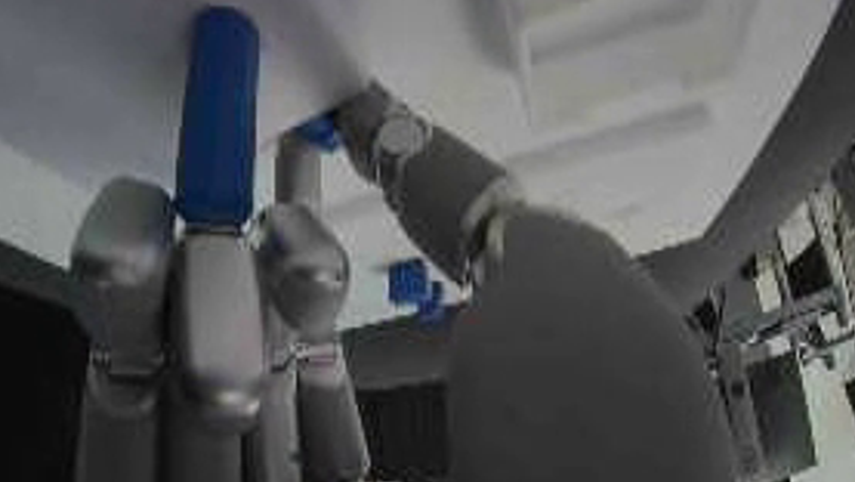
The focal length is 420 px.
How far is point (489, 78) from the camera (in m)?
0.127
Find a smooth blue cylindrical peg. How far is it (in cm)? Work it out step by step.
Pixel: (220, 115)
Edges: (214, 226), (221, 7)
Span in pixels = √((221 − 214)² + (226 − 7)²) = 219 px
Physical span ≈ 4.3 cm
Distance from the camera = focal length × physical span ÷ span in pixels = 420 × 4.3 ÷ 219 = 8.2 cm
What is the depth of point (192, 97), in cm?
7.9
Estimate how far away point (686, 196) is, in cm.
19.2
